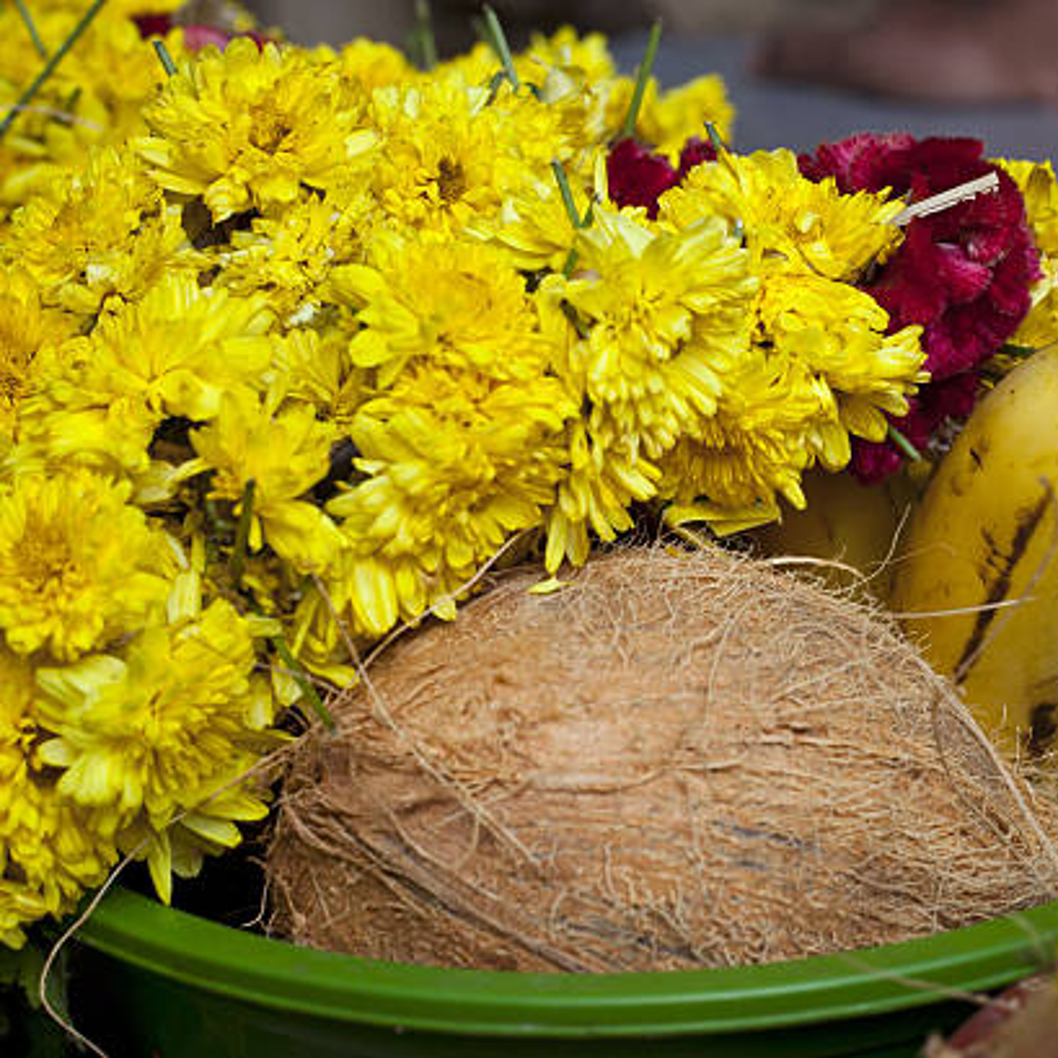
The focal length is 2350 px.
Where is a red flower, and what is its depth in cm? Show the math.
Location: (940, 267)
Endpoints: (927, 140), (955, 417)
Size in pixels = √((955 − 927)² + (417 − 140)²) = 278 px
Physical size ≈ 5.4 cm
Distance = focal length × physical size ÷ size in pixels = 2350 × 5.4 ÷ 278 = 45.6 cm
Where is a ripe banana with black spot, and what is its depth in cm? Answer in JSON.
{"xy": [1036, 526], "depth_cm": 44.0}
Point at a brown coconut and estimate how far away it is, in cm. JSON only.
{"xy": [650, 782], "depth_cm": 40.5}
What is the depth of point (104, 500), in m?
0.399
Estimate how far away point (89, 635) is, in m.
0.393
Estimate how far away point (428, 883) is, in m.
0.404
